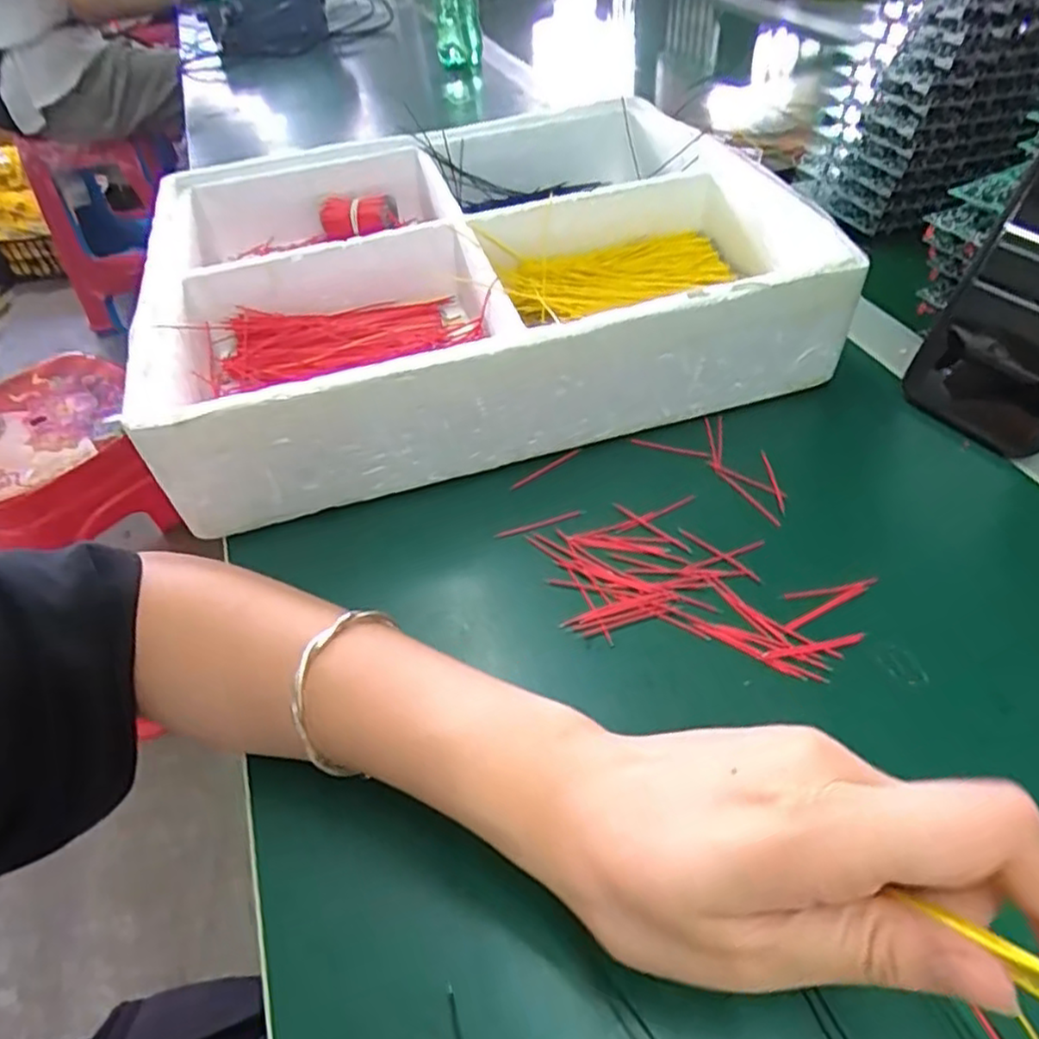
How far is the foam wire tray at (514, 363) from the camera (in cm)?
47.0
